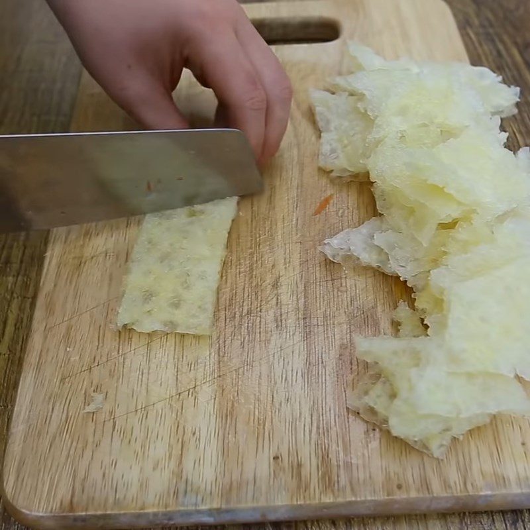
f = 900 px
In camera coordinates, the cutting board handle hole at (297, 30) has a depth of 64.8 cm.
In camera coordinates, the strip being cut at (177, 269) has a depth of 49.5 cm.
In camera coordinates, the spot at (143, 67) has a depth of 51.1 cm.
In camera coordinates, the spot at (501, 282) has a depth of 44.7 cm.
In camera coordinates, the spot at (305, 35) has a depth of 65.3 cm.
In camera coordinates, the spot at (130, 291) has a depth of 48.8 cm.
